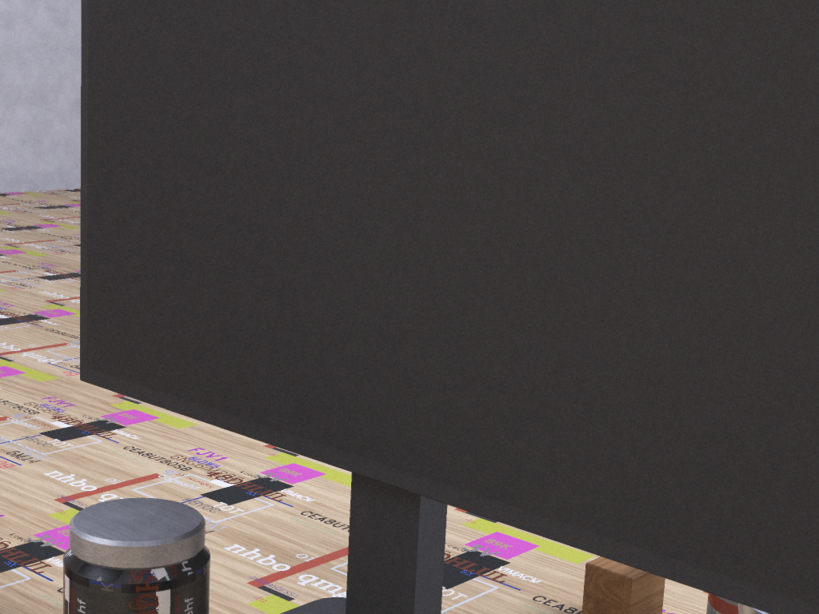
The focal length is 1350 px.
What is the distance between the jar @ (137, 559) and point (104, 483), measured point to point (cm)?
About 53.1 cm.
between point (392, 593) and the jar @ (137, 559) which is further from camera
I think point (392, 593).
What's the depth of point (104, 483) in this frame (cm)?
117.5 cm, roughly.
How much distance lies between point (793, 365) and point (637, 577), point to point (cm)?
33.6 cm
Give the depth of point (186, 521) relative to the camera. (in cm)
It's about 69.2 cm away.
